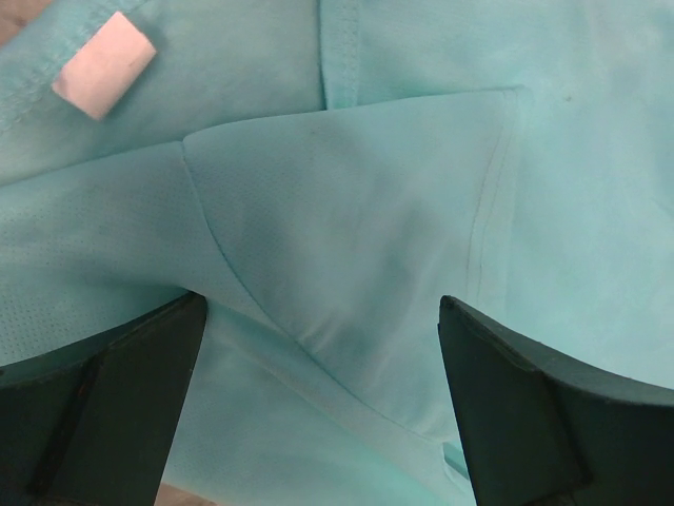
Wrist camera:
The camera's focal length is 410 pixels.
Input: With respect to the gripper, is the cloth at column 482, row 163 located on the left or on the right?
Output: Going by the photo, right.
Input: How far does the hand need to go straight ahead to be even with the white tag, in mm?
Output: 33 mm or so.
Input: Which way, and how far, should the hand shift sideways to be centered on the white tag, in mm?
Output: 61 mm to the left, roughly.
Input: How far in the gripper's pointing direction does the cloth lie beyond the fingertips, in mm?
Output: I'd say 65 mm.
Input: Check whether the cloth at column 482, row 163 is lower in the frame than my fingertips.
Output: No.
